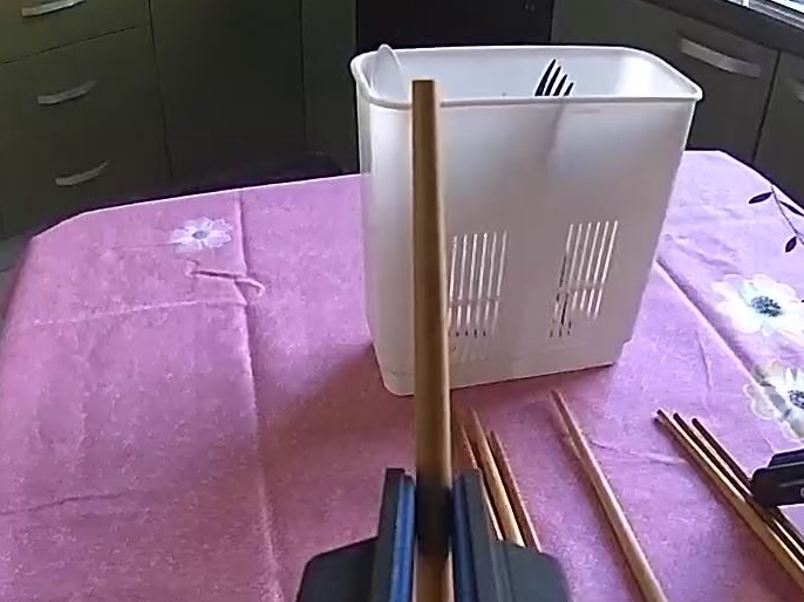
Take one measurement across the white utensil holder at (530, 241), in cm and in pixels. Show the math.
Real size ~ 16.4 cm
Edge pixels: (523, 45), (543, 375)
Size in pixels = sqrt((543 - 523)**2 + (375 - 45)**2) = 331 px
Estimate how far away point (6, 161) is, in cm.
148.7
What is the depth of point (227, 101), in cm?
177.9
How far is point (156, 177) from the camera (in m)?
1.778
